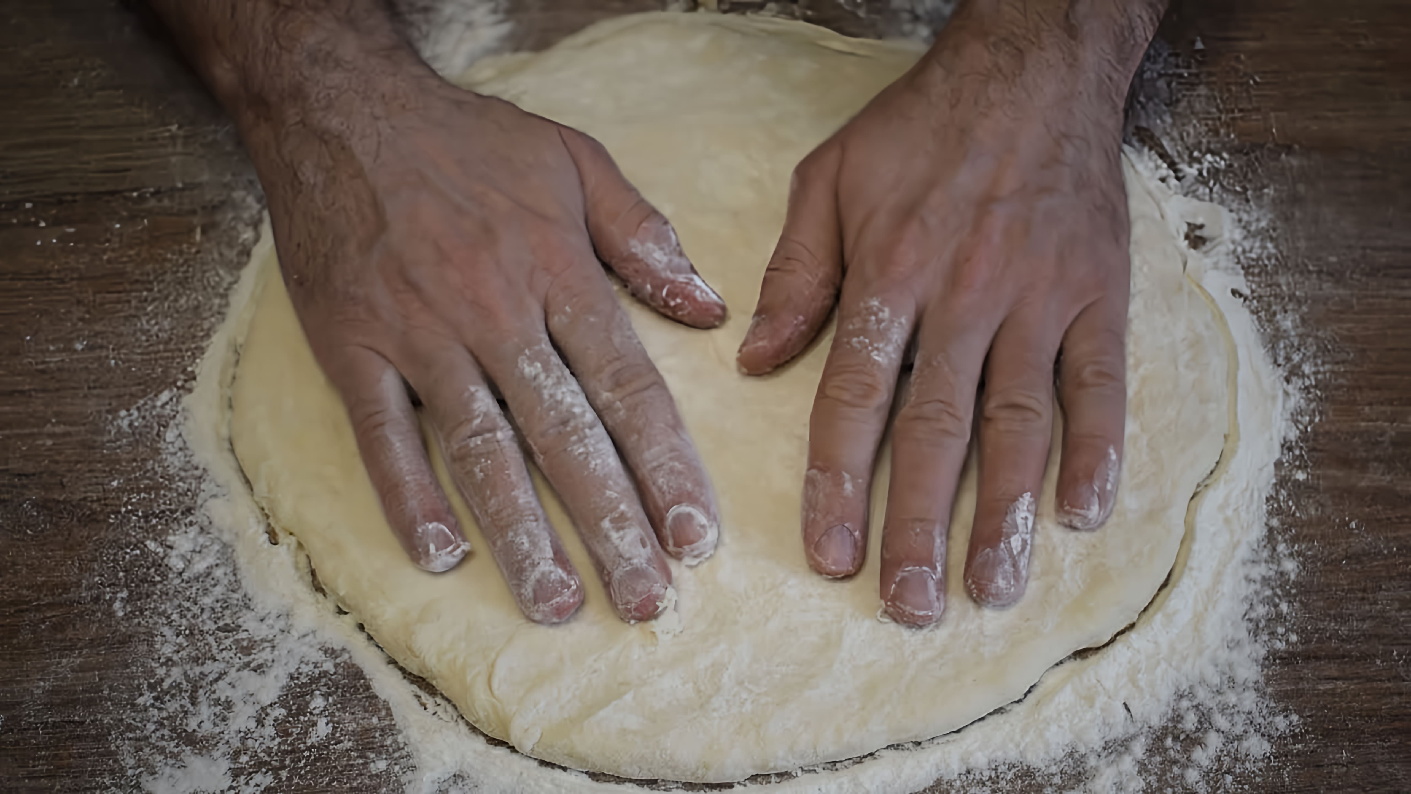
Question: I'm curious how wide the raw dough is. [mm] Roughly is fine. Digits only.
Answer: 275

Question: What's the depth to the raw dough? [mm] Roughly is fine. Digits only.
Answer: 314

